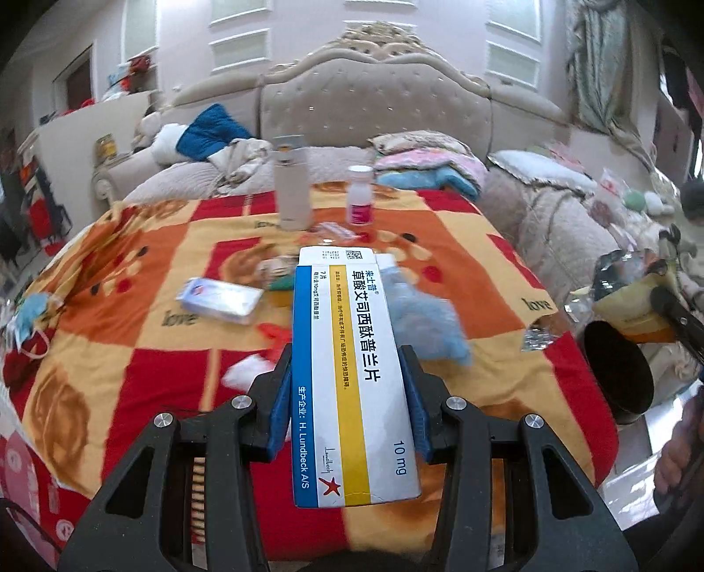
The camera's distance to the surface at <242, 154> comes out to 1218 mm.
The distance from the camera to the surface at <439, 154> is 1001 mm.
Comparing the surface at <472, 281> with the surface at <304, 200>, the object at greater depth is the surface at <304, 200>.
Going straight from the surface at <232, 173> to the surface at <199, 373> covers 1218 mm.
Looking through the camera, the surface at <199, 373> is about 256 mm away.
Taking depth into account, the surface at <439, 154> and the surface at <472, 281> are 867 mm apart.
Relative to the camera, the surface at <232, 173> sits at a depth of 1188 mm.
